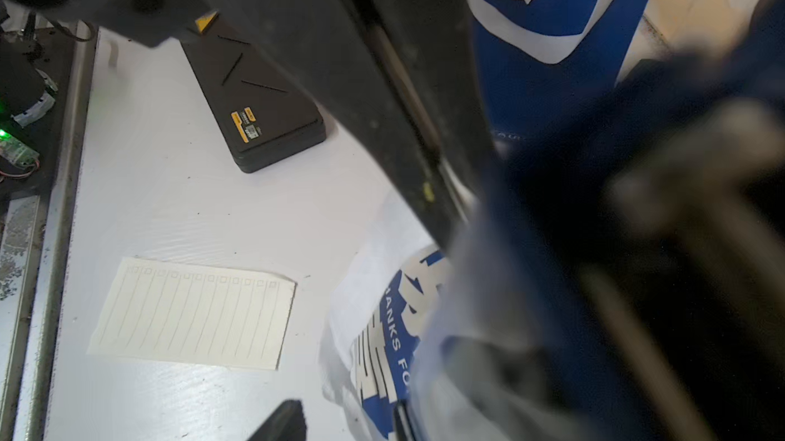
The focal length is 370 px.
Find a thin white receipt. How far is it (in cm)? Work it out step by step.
Location: (180, 312)
Edge pixels: (104, 304), (285, 325)
Size in the image = sqrt((285 - 104)^2 + (325 - 304)^2) = 182 px
Real size ≈ 14.4 cm
Depth = focal length * real size / size in the image = 370 * 14.4 / 182 = 29.3 cm
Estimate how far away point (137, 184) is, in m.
0.35
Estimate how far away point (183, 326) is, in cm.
29.5
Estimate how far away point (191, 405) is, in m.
0.27
